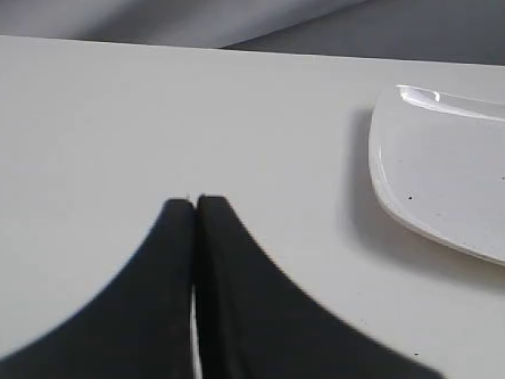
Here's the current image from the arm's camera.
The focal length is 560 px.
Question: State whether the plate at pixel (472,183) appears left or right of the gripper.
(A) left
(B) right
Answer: B

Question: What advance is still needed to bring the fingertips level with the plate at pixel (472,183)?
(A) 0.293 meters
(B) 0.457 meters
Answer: A

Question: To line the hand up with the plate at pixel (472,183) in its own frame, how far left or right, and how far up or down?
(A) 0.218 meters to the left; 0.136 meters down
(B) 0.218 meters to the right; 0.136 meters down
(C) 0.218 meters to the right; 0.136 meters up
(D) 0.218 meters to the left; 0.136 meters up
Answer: B

